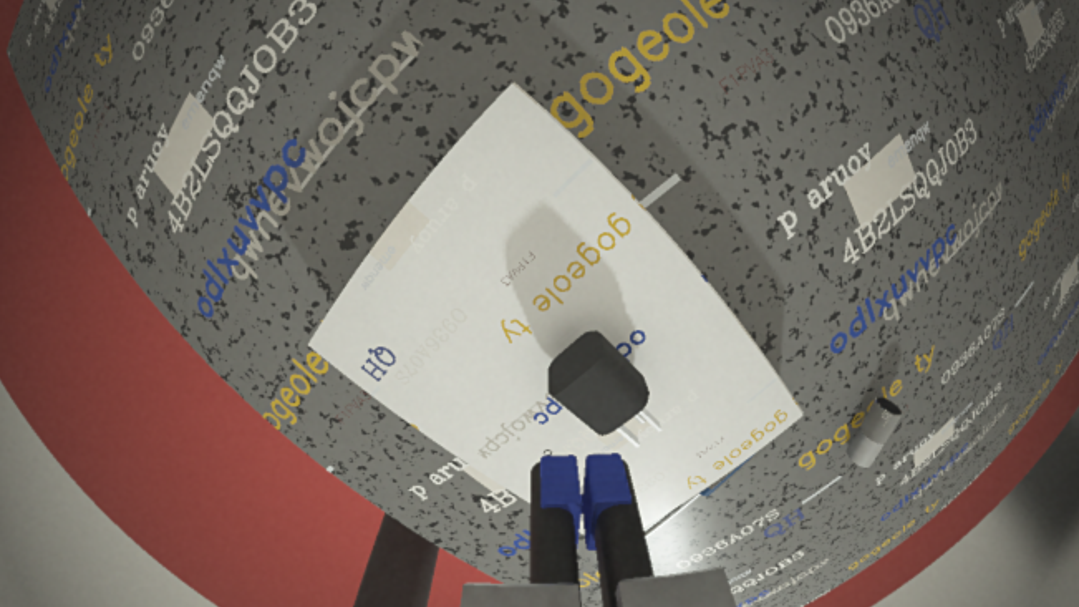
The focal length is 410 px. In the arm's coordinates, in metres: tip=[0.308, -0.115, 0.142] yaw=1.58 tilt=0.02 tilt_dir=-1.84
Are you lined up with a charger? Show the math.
Charger: pixel (600, 387)
Spot straight below the gripper: (563, 320)
Error right in the image ≈ 0.014 m
Error up in the image ≈ -0.016 m
Image right, in the arm's axes = (cos(yaw), sin(yaw)) = (cos(1.58), sin(1.58)) = (-0.009, 1.000)
Image up, in the arm's axes = (-sin(yaw), cos(yaw)) = (-1.000, -0.009)
Move = error right · image right + error up · image up = 0.014 · (-0.009, 1.000) + (-0.016) · (-1.000, -0.009) = (0.016, 0.014) m
Goal = tip + move = (0.308, -0.115) + (0.016, 0.014) = (0.324, -0.101) m
Distance to move = √(0.016² + 0.014²) = 0.021 m
Lined up (within 0.02 m)? 0.021 ≥ 0.02, so no
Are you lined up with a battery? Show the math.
Battery: pixel (874, 432)
Spot straight below the gripper: (563, 320)
Error right in the image ≈ 0.235 m
Error up in the image ≈ -0.095 m
Image right, in the arm's axes = (cos(yaw), sin(yaw)) = (cos(1.58), sin(1.58)) = (-0.009, 1.000)
Image up, in the arm's axes = (-sin(yaw), cos(yaw)) = (-1.000, -0.009)
Move = error right · image right + error up · image up = 0.235 · (-0.009, 1.000) + (-0.095) · (-1.000, -0.009) = (0.093, 0.236) m
Goal = tip + move = (0.308, -0.115) + (0.093, 0.236) = (0.401, 0.121) m
Distance to move = √(0.093² + 0.236²) = 0.254 m
Lined up (within 0.02 m)? 0.254 ≥ 0.02, so no
